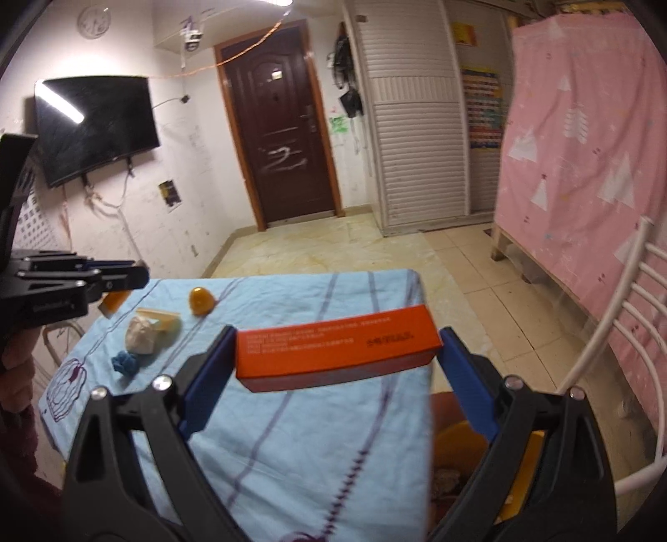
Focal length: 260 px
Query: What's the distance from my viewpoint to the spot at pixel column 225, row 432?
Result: Approximately 0.169 metres.
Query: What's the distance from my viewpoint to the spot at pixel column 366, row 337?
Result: Approximately 0.104 metres.
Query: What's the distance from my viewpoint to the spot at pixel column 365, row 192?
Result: Approximately 2.476 metres.
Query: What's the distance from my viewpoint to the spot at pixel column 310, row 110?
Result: Approximately 2.071 metres.
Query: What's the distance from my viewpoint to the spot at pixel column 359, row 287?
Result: Approximately 0.313 metres.
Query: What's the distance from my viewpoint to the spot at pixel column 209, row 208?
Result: Approximately 2.141 metres.
